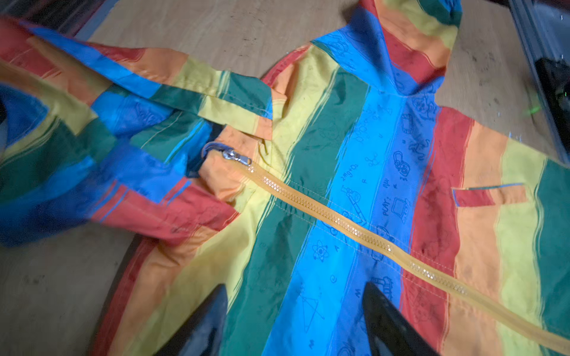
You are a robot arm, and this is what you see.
Q1. Based on this wrist cam shot, is the yellow zipper left of where the TCP is now?
A1. nope

Q2. how far forward along the gripper's pointing direction is the yellow zipper relative to the finger tips
In inches, please.
A2. 4.1 inches forward.

